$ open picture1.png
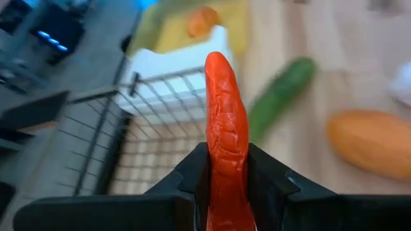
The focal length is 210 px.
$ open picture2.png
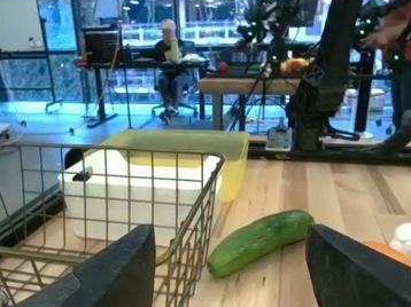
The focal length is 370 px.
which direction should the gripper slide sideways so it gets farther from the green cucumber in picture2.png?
left
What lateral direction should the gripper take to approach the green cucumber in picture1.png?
right
